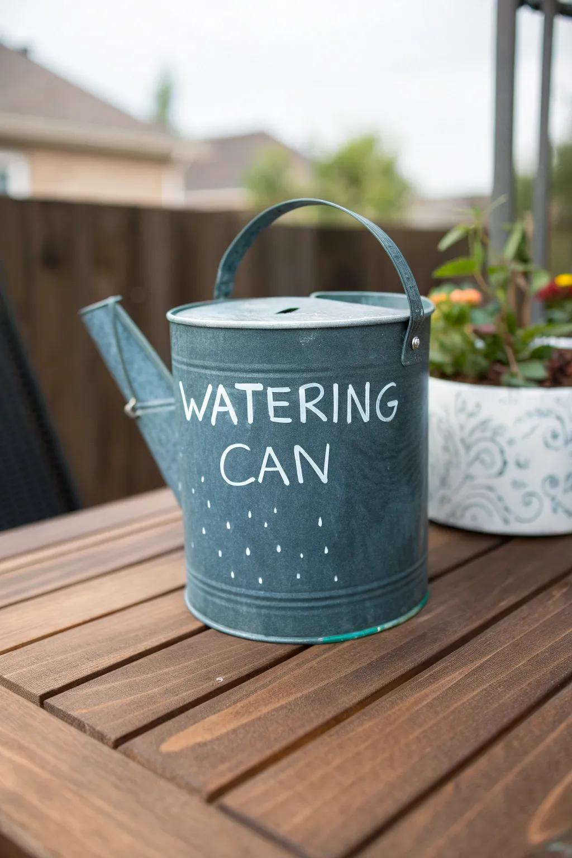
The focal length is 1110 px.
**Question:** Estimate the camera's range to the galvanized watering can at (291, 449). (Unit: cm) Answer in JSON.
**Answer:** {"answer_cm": 75.5}

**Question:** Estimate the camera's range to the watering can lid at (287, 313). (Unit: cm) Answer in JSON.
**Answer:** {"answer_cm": 79.3}

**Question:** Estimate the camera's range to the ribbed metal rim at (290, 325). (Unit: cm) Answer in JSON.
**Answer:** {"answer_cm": 73.7}

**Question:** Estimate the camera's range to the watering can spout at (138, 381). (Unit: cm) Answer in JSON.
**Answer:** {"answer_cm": 90.7}

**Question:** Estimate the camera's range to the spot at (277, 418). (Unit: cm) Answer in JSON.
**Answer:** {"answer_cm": 75.3}

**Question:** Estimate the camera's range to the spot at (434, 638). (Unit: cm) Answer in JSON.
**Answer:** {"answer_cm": 78.9}

